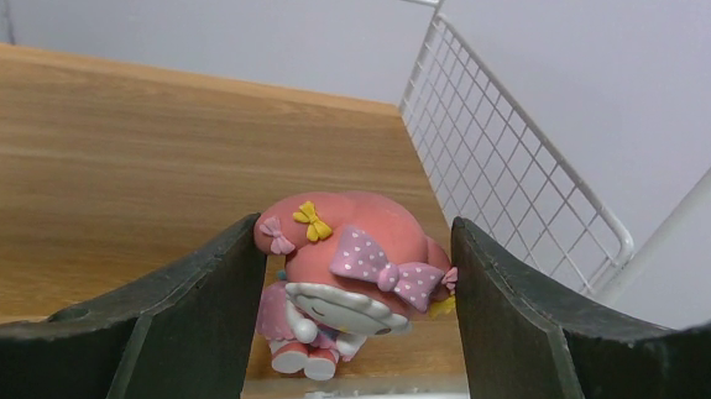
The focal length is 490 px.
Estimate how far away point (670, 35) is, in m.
0.352
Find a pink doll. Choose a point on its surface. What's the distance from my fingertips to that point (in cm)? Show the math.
Where the fingertips would meet: at (356, 228), depth ≈ 14.9 cm
Pink doll: at (362, 266), depth ≈ 11.9 cm
Ahead = object depth - fingertip depth = 11.9 - 14.9 = -3.0 cm
Right of the fingertips ≈ 0.3 cm
Down from the fingertips ≈ 0.6 cm
Straight-line distance = √(ahead² + right² + down²) = √((-3.0)² + 0.3² + 0.6²) = 3.1 cm
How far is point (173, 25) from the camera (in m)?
0.521
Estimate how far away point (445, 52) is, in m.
0.268
